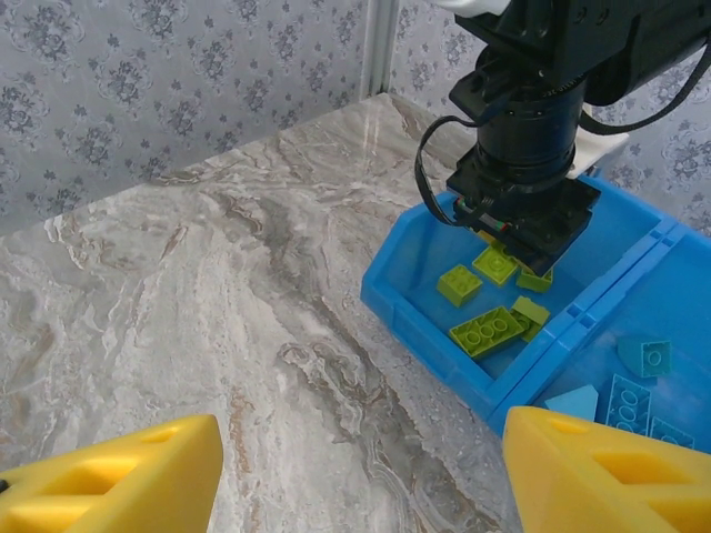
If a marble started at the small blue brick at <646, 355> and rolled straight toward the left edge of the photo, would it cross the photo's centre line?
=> Yes
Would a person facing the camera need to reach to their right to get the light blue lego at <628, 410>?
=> No
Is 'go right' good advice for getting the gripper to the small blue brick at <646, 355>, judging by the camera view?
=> Yes
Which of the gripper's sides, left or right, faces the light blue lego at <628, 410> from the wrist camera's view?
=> Right
